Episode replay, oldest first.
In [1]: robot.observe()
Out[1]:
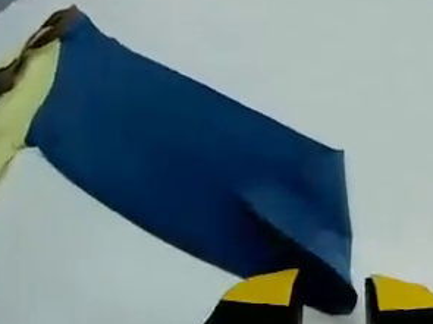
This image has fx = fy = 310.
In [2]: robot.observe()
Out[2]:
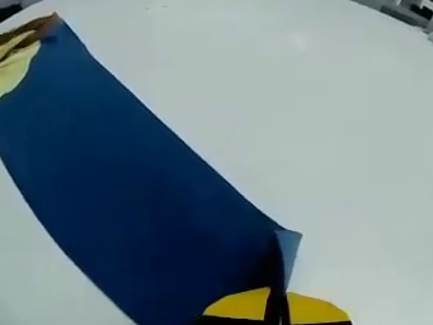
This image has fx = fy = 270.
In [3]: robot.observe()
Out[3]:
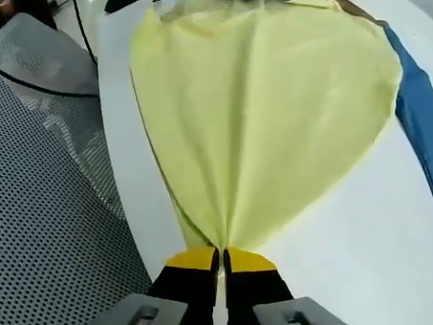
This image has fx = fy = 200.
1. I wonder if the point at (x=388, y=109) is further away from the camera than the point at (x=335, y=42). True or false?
False.
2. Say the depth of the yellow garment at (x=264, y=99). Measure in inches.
6.2 in.
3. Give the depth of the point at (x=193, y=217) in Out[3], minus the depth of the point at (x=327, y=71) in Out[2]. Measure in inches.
-5.8 in.
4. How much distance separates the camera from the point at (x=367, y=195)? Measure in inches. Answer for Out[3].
4.7 in.
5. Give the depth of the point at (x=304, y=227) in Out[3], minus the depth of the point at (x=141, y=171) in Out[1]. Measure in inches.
-3.0 in.
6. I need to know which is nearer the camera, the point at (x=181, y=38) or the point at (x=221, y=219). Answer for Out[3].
The point at (x=221, y=219).
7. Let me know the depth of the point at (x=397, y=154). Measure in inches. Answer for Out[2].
7.5 in.
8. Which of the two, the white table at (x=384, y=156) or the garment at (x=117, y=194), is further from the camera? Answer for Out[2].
The white table.
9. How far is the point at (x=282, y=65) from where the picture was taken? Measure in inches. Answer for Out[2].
10.8 in.
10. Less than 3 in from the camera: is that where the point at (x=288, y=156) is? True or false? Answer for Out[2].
False.
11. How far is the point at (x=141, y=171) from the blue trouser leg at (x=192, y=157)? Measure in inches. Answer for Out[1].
1.4 in.
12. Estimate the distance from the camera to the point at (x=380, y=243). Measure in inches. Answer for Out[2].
5.3 in.
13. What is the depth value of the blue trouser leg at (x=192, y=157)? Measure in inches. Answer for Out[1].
7.7 in.
